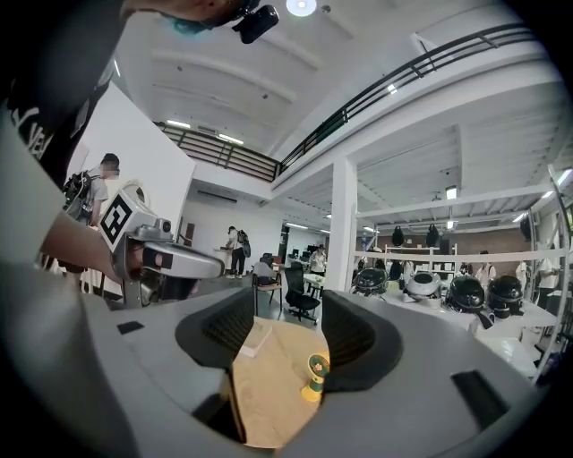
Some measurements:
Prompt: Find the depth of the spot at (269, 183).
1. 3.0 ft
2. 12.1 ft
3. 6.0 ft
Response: 2. 12.1 ft

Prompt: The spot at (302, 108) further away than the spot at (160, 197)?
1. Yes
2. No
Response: 1. Yes

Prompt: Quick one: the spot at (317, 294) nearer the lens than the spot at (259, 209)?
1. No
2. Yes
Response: 2. Yes

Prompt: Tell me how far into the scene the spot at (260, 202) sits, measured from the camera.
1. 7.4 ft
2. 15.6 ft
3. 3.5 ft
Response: 2. 15.6 ft

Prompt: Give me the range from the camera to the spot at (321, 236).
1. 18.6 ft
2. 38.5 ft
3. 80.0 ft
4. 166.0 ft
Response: 1. 18.6 ft

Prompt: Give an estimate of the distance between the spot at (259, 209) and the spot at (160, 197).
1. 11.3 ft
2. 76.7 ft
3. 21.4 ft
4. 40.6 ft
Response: 1. 11.3 ft

